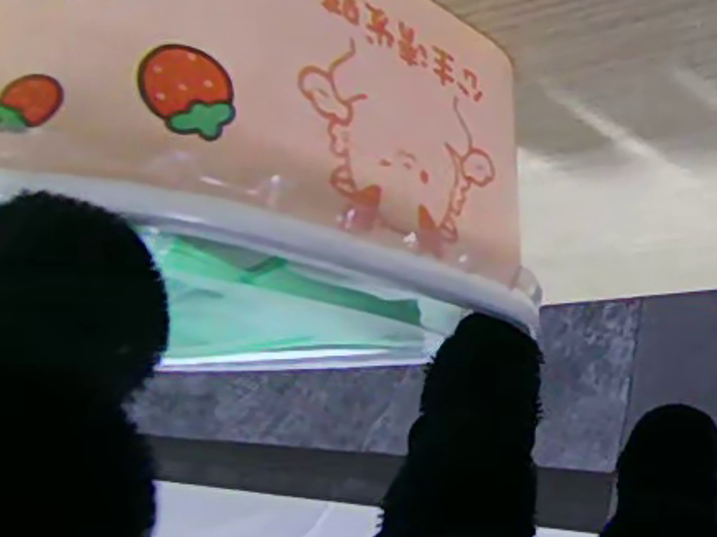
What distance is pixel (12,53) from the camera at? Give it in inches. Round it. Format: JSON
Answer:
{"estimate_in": 4}
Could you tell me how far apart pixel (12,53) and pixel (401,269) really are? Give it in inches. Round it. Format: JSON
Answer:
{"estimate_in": 2}
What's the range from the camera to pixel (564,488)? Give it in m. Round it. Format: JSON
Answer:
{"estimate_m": 0.39}
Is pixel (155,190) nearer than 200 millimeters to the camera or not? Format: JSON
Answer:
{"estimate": true}
